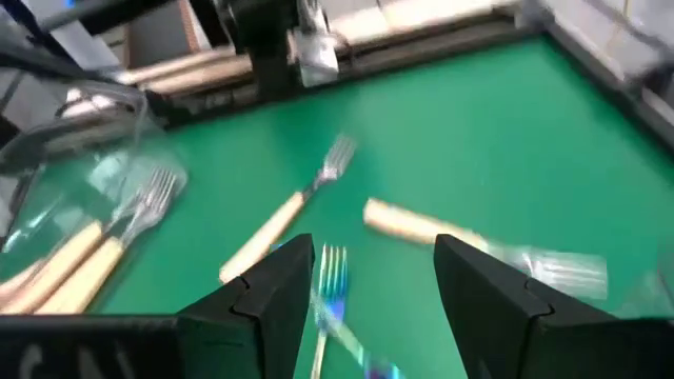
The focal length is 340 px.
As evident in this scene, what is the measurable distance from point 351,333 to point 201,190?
239 millimetres

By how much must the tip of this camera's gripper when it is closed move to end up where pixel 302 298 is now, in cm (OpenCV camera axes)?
(-2.0, 1.0, -1.9)

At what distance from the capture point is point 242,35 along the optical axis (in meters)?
0.386

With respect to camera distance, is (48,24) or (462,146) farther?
(48,24)

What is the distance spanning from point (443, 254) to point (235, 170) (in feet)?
1.160

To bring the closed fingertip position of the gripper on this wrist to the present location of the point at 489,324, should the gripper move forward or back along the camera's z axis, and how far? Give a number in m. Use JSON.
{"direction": "back", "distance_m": 0.036}

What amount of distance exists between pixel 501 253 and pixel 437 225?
60 millimetres

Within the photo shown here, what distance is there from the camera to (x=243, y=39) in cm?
39.3

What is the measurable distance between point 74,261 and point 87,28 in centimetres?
51.0

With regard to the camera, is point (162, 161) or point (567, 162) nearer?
point (567, 162)

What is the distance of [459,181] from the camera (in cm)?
35.9

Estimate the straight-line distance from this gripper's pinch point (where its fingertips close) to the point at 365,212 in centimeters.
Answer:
23.7

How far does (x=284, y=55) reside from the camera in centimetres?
42.5

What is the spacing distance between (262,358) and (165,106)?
461 mm

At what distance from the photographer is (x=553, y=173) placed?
0.348 m

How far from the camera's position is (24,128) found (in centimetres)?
43.2

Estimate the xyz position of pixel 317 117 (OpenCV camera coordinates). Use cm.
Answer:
(-2.6, -9.5, 44.5)

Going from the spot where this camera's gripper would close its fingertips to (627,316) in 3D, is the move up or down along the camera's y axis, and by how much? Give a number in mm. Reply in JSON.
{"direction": "down", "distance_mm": 79}

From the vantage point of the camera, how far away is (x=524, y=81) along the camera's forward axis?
1.411 ft

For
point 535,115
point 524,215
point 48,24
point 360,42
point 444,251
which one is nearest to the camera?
point 444,251

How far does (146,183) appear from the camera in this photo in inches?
16.06

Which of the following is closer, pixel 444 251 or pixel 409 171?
pixel 444 251

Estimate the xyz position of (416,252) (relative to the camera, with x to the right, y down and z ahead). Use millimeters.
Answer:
(74, 57, 320)

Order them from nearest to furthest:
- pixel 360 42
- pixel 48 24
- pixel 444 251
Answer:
1. pixel 444 251
2. pixel 360 42
3. pixel 48 24

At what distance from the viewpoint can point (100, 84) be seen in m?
0.375

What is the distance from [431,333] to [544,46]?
0.418m

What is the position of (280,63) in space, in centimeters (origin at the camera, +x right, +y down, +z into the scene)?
(-7.2, -16.1, 43.2)
